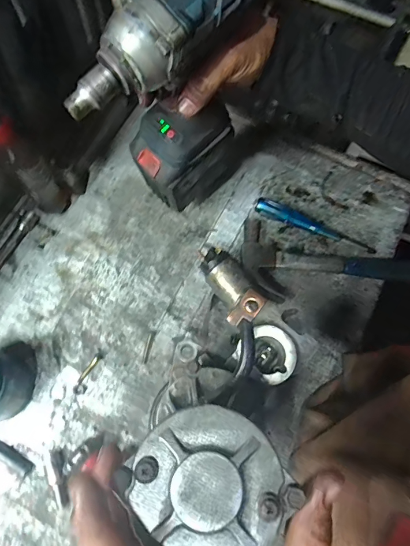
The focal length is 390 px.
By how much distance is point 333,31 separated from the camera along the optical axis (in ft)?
4.053

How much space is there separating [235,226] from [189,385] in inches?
13.89

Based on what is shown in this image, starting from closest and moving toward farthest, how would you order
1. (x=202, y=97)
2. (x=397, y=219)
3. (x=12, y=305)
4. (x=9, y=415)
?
(x=202, y=97), (x=9, y=415), (x=12, y=305), (x=397, y=219)

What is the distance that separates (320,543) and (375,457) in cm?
17.2

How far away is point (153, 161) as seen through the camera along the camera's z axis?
442 mm

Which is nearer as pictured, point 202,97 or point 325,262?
point 202,97

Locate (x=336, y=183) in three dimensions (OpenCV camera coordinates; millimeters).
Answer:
(226, -153, 669)

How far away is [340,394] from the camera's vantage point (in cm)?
51.7

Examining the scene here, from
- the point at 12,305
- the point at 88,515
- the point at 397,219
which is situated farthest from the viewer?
the point at 397,219

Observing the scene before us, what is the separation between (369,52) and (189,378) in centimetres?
129.5

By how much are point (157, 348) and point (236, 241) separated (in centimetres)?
20.9

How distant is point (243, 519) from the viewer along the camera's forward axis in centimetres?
19.2

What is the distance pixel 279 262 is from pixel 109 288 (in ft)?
0.859

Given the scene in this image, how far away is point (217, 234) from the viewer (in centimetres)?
63.4

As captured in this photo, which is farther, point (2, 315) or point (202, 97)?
point (2, 315)

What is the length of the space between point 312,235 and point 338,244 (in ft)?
0.144

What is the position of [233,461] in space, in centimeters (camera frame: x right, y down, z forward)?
(1.4, 9.6, 19.9)

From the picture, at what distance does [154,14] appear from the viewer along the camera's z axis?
25.3 cm

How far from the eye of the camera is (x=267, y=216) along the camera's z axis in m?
0.631

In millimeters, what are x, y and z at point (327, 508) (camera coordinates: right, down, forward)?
(62, 118, 196)

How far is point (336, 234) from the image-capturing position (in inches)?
24.92

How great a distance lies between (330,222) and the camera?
644 mm
